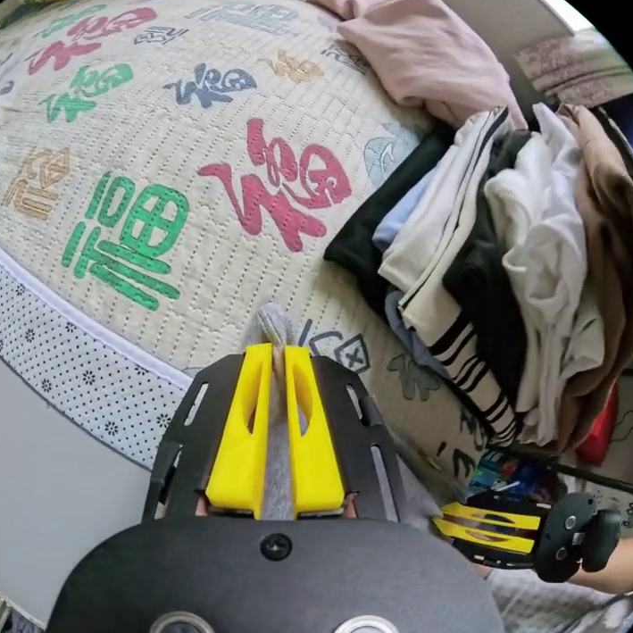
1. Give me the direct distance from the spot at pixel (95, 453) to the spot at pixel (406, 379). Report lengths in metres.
0.340 metres
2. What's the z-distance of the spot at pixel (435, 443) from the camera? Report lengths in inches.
11.9 inches
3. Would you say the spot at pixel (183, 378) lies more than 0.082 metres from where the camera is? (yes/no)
Yes
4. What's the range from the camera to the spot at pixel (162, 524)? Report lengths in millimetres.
36 millimetres
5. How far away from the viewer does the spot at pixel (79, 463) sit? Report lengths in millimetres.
136 millimetres
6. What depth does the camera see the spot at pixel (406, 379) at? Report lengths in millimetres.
284 millimetres
